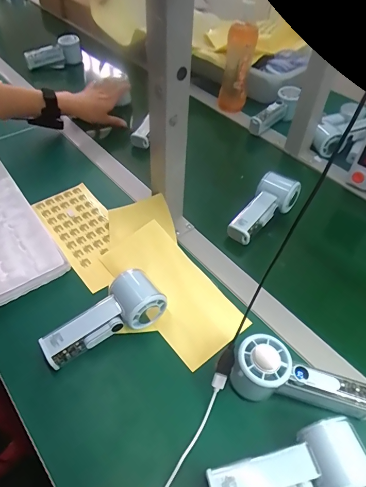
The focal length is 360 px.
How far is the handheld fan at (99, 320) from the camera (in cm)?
43.0
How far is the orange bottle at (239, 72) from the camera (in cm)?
80.6
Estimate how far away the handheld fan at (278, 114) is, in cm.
80.0
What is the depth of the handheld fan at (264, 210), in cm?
58.6
